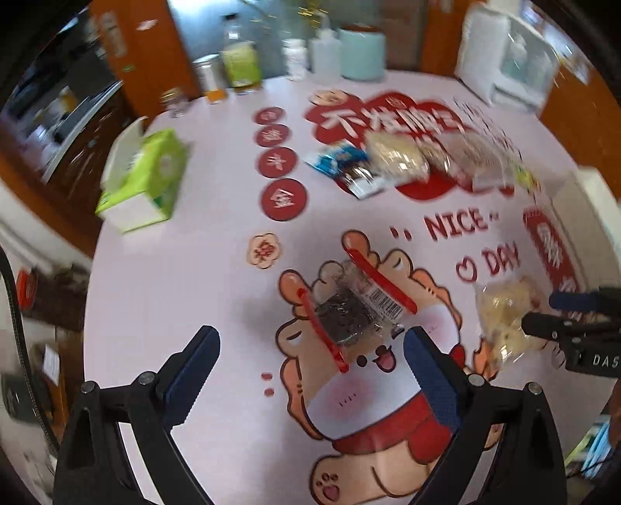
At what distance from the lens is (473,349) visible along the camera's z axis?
175mm

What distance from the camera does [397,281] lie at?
0.210 m

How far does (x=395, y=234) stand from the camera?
0.754 ft

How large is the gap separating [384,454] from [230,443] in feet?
0.436

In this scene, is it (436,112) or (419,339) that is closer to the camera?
(419,339)

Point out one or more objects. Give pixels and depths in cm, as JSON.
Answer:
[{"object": "green tissue box", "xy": [143, 182], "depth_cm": 20.9}]

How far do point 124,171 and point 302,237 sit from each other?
9.25 inches

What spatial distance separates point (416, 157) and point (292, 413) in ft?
0.910

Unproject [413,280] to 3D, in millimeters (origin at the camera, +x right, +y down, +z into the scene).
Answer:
(98, 16, 209)

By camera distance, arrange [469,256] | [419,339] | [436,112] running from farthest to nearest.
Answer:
1. [436,112]
2. [469,256]
3. [419,339]

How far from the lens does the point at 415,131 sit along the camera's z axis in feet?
0.999

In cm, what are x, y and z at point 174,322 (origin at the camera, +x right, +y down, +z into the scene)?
(-13.5, 5.9, 20.6)

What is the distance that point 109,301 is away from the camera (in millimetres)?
220

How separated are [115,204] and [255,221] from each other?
181mm

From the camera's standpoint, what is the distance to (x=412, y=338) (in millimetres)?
101

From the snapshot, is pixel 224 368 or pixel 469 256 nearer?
pixel 224 368

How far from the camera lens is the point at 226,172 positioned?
286 millimetres

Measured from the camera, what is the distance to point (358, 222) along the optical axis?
0.781 ft
